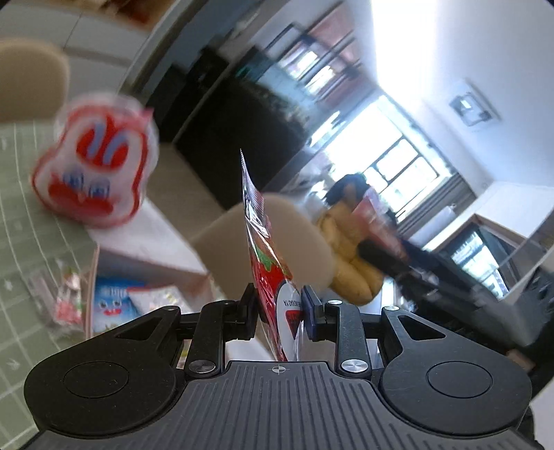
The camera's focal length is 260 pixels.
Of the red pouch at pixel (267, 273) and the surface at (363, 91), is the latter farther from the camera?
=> Yes.
